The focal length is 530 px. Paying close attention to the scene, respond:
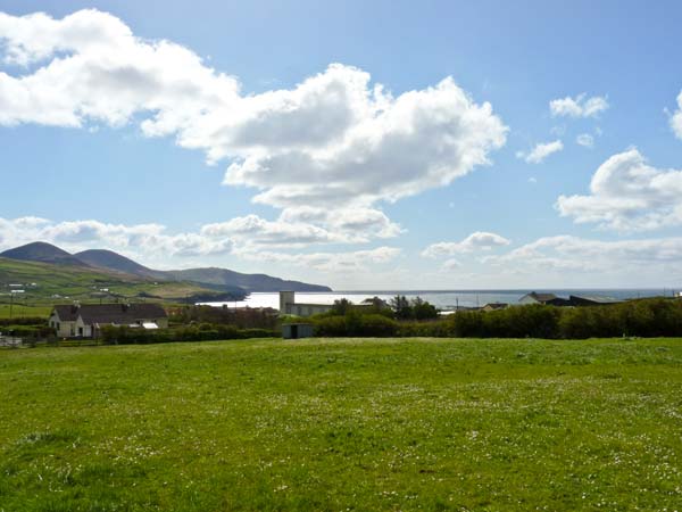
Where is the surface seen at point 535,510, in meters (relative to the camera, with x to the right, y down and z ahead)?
(3.52, 4.59, 9.64)

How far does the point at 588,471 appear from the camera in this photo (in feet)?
37.2

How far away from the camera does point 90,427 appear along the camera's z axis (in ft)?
55.1

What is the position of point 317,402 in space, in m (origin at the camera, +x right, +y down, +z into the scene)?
(-0.86, 5.41, 19.80)

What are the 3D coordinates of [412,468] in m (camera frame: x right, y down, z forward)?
(1.60, 4.77, 12.01)

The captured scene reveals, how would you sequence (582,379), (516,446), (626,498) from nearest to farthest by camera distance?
(626,498)
(516,446)
(582,379)

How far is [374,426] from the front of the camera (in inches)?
614

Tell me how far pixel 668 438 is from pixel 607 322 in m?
50.9

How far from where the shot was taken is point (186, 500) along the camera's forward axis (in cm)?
1064

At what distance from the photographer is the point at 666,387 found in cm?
2047

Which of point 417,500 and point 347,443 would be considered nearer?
point 417,500

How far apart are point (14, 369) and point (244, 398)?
82.6 feet

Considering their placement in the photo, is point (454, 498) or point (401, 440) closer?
point (454, 498)

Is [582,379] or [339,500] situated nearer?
[339,500]

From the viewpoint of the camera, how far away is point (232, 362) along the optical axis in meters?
35.3

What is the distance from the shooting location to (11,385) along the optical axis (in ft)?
91.5

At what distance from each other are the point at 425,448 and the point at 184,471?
5.79 meters

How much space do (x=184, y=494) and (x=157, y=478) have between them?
1365 mm

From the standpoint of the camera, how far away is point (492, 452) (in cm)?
1280

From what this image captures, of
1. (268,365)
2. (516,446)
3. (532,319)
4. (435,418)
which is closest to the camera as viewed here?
(516,446)

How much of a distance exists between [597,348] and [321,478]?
3014 centimetres

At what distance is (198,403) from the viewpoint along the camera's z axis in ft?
67.2

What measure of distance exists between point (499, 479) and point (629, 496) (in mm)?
2372
